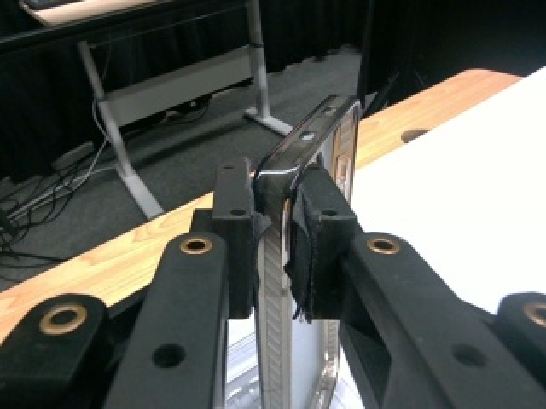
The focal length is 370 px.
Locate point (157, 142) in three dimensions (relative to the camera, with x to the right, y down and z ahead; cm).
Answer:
(-59.2, -31.9, 185.8)

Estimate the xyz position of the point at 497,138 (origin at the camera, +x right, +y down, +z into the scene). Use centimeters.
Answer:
(24.3, -7.1, 42.1)

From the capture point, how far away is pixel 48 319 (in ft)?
0.19

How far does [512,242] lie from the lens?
0.989 ft

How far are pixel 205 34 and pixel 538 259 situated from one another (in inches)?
74.98

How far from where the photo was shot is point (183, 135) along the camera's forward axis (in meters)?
1.89

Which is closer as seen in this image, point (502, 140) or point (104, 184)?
point (502, 140)

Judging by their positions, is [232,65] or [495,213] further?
[232,65]

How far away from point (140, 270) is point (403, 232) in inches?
8.84

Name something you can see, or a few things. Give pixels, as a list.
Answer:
- panel (326, 140)

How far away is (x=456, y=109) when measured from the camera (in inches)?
20.32

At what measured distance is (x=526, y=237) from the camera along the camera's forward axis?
305 millimetres

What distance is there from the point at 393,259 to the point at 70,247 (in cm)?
145.9

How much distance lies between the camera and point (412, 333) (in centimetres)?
5.6

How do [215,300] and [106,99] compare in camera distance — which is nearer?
[215,300]

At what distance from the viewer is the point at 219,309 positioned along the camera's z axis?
60mm

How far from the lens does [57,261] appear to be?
1254mm

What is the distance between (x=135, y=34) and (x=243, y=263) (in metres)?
1.83
